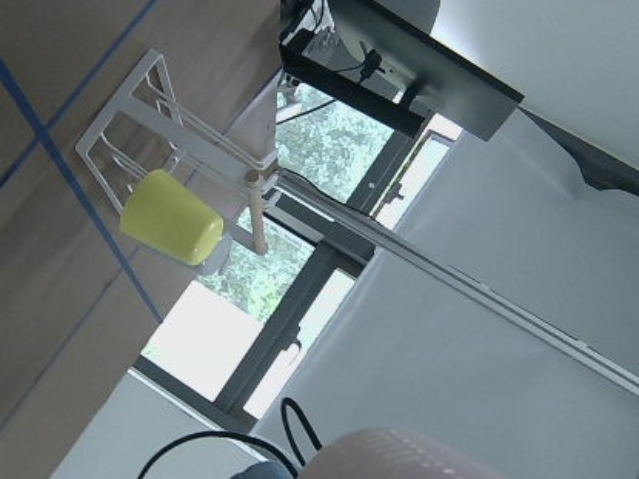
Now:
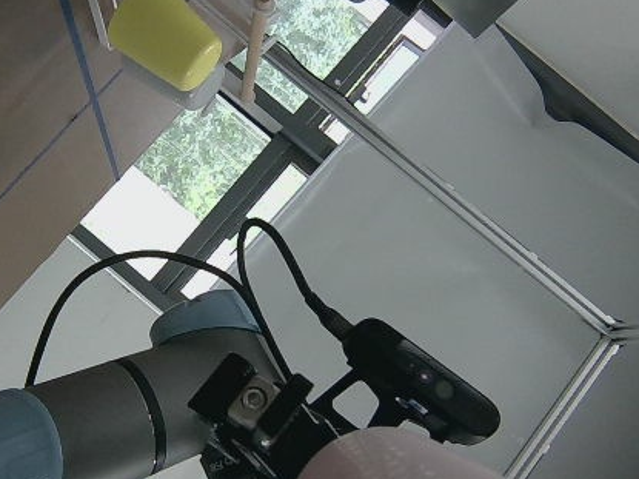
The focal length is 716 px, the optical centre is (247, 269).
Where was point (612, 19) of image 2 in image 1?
[632, 88]
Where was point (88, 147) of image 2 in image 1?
[126, 303]
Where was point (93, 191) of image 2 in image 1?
[139, 337]
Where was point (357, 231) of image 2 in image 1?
[412, 327]
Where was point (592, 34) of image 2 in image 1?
[615, 104]
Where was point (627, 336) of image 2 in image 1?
out of view
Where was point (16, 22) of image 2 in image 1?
[40, 225]
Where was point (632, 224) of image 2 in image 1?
out of view
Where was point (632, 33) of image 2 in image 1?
out of view
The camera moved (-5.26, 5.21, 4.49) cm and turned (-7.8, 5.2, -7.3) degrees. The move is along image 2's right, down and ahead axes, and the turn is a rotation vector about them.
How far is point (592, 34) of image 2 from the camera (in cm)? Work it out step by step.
In image 1: (615, 104)
Lens distortion: small
With the camera's turn undone = (615, 104) rotated by (7.8, -5.2, 7.3) degrees = (572, 52)
Parallax in x = 572 - 592 = -20 px
Pixels from centre = 572 - 247 = 325 px
Depth = (focal length * move right - pixels from centre * move ahead) / parallax = (716 * (-5.26) - 325 * 4.49) / (-20) = (-3766.16 - 1459.25) / (-20) = -5225.41 / (-20) = 261.3 cm
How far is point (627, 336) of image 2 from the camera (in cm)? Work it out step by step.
In image 1: out of view, so can't triangulate
Depth by eye: about 130.4 cm
